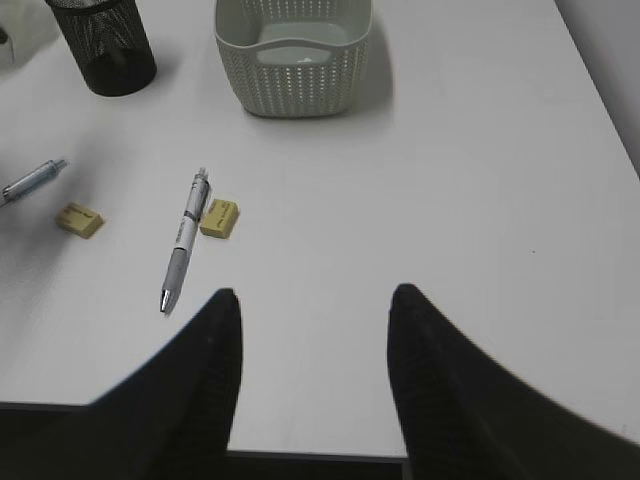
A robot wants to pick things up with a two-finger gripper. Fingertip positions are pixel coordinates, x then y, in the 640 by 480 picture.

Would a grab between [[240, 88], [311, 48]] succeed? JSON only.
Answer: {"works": true}

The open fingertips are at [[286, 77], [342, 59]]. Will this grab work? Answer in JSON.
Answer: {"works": false, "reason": "slips"}

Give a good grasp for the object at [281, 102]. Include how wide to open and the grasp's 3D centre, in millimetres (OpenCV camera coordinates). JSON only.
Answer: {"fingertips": [[214, 66], [288, 52]], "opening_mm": 70, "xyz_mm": [-65, -150, 454]}

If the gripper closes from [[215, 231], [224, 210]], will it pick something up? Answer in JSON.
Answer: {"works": false, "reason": "too_narrow"}

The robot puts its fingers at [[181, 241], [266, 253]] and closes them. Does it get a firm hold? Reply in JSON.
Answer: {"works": false, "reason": "misses"}

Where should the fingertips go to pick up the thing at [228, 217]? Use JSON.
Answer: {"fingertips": [[197, 214], [244, 227]]}

